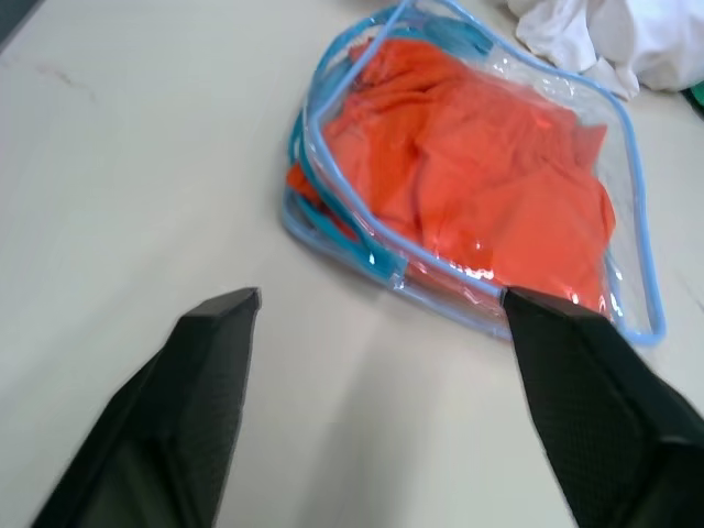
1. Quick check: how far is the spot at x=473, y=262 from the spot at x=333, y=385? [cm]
About 7.9 cm
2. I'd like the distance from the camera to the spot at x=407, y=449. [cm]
About 15.3 cm
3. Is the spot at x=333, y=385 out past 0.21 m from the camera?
No
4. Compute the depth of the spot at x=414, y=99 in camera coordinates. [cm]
About 24.1 cm
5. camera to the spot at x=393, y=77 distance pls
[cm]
About 25.0 cm
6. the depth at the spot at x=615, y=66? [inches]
About 17.9 in
